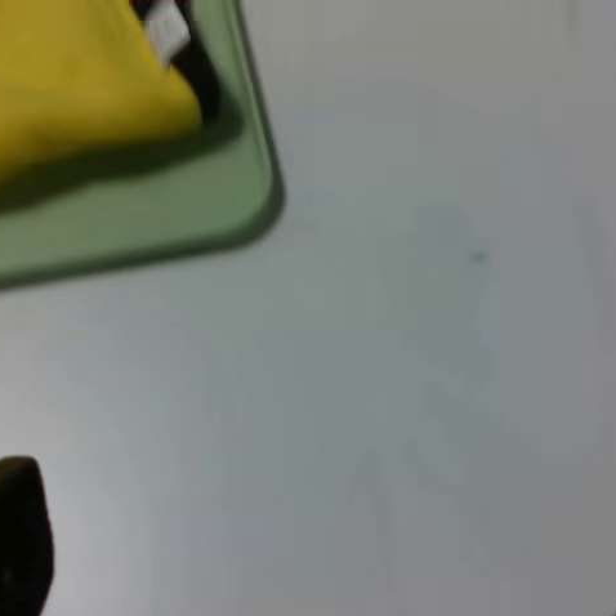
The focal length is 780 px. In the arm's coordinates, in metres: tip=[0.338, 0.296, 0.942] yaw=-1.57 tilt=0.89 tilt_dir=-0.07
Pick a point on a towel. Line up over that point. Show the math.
Towel: at (39, 97)
Spot straight below the gripper: below the image
Gap right in the image ≈ -0.134 m
Gap up in the image ≈ 0.244 m
Image right, in the arm's axes = (cos(yaw), sin(yaw)) = (cos(-1.57), sin(-1.57)) = (0.001, -1.000)
Image up, in the arm's axes = (-sin(yaw), cos(yaw)) = (1.000, 0.001)
Move = gap right · image right + gap up · image up = -0.134 · (0.001, -1.000) + 0.244 · (1.000, 0.001) = (0.244, 0.134) m
Target = tip + move = (0.338, 0.296) + (0.244, 0.134) = (0.582, 0.430) m
Distance to move = √(0.244² + 0.134²) = 0.278 m
Already lined up (within 0.02 m)? 0.278 ≥ 0.02, so no
